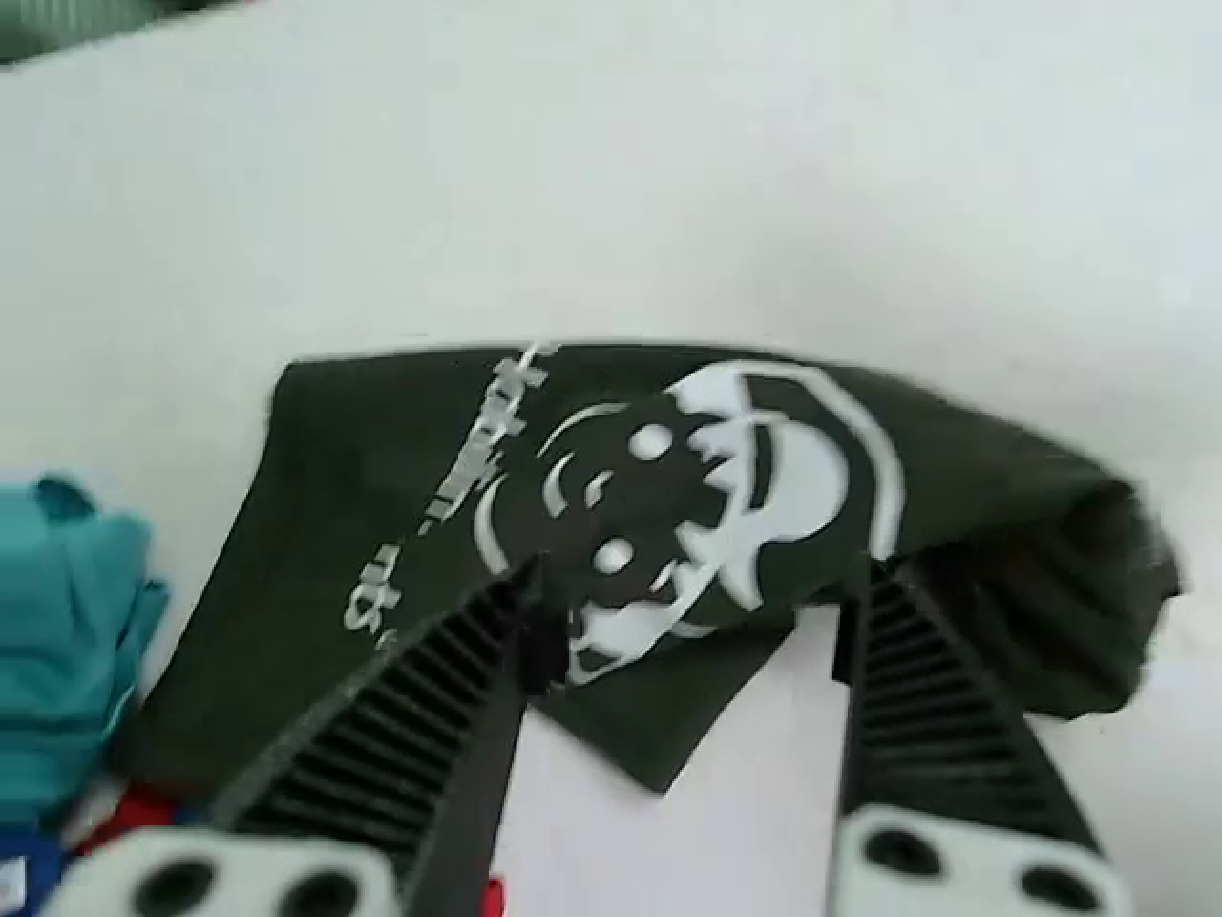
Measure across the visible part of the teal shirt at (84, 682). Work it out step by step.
True size: about 10.9 cm
Edges: (84, 491), (84, 788)
Size in pixels = 788 - 491 = 297 px
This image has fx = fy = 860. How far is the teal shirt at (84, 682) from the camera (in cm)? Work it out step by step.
Distance from the camera = focal length * true size / size in pixels = 860 * 10.9 / 297 = 31.6 cm
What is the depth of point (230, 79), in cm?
38.7
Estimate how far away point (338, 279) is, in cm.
35.9
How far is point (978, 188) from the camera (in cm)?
32.5
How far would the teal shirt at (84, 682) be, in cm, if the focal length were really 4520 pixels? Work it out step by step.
Distance from the camera = focal length * true size / size in pixels = 4520 * 10.9 / 297 = 165.9 cm
